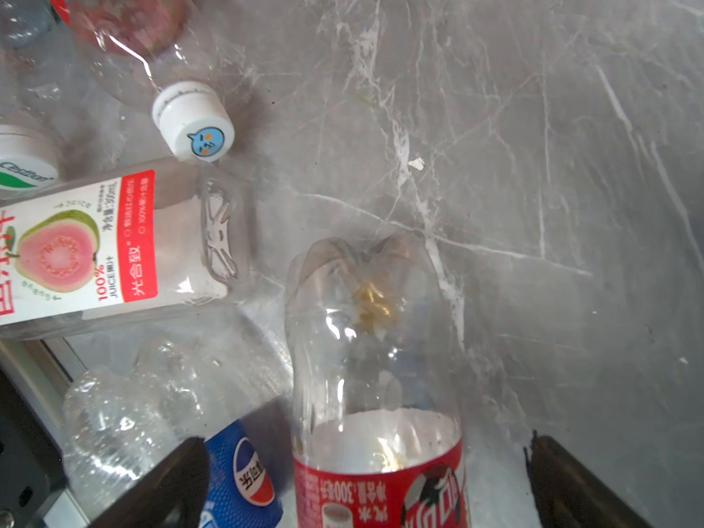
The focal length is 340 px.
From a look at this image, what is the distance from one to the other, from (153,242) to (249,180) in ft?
0.203

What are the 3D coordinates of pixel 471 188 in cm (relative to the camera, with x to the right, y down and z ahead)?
(5.7, -3.4, 15.8)

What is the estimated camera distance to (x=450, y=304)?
6.09 inches

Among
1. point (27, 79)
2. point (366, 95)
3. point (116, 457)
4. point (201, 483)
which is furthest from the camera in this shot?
point (27, 79)

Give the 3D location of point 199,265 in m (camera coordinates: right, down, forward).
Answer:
(-0.063, 0.001, 0.144)

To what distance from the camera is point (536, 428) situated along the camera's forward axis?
0.464 ft

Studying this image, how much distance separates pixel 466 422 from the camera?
148mm

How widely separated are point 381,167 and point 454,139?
0.037m

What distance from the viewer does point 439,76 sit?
0.547 feet

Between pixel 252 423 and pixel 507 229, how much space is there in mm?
152

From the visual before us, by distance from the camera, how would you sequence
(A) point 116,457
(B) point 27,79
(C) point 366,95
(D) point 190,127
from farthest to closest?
1. (B) point 27,79
2. (C) point 366,95
3. (D) point 190,127
4. (A) point 116,457

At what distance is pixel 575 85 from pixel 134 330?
255 millimetres

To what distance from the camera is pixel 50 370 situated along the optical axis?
8.43 inches

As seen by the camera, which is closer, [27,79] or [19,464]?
[19,464]

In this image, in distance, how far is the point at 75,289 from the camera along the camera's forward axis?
0.148 meters

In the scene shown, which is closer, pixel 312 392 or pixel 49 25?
pixel 312 392

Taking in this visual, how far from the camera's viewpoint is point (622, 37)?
14.8 centimetres

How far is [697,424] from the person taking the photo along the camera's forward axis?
0.128 meters

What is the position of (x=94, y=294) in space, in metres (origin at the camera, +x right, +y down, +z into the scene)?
(-0.107, 0.012, 0.147)

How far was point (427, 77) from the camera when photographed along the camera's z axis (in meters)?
0.168

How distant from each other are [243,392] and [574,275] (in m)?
0.166

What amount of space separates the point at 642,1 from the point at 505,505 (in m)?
0.220

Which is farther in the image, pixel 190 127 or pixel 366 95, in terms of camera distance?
pixel 366 95
